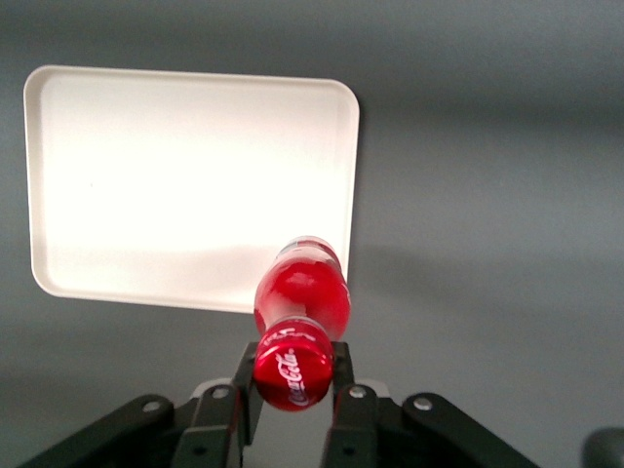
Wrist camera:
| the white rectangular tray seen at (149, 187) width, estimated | 27.1 cm |
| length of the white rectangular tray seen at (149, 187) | 38.1 cm |
